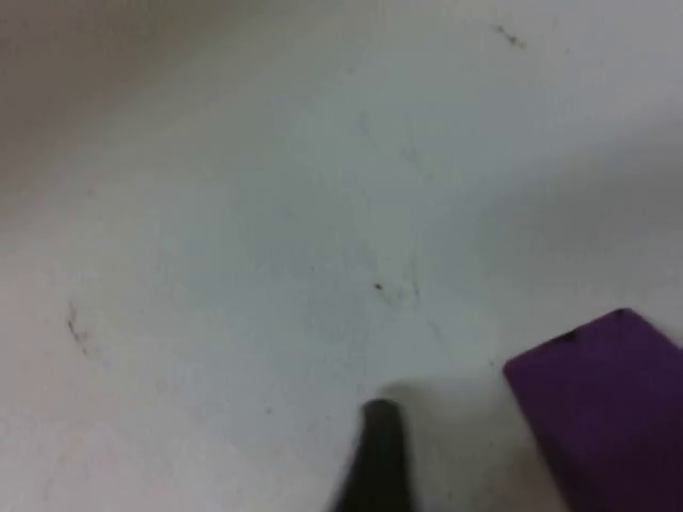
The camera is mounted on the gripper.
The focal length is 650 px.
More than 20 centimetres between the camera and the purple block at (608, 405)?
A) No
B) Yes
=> A
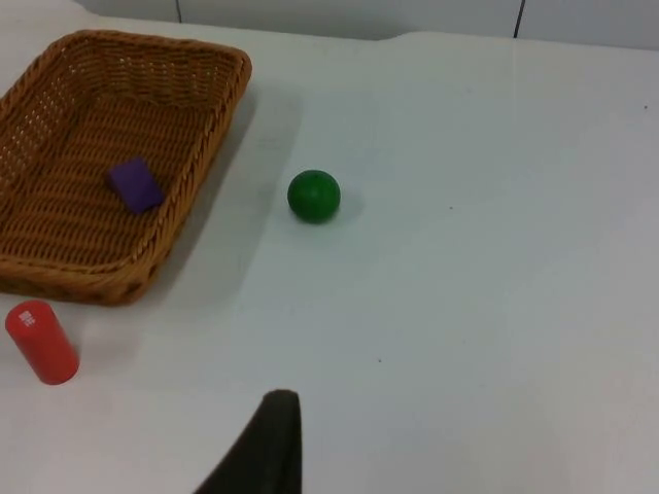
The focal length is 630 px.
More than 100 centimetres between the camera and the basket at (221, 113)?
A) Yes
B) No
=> B
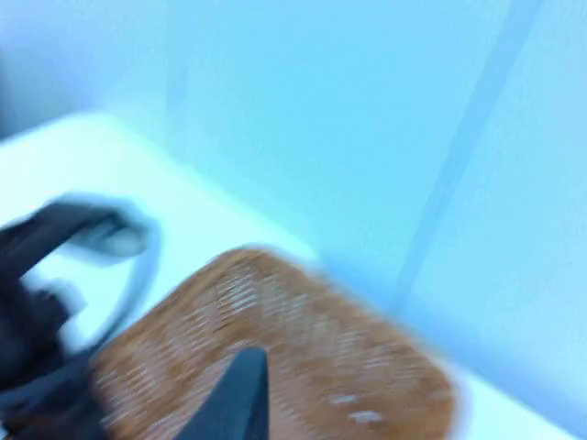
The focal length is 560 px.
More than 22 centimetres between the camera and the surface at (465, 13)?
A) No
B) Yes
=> B
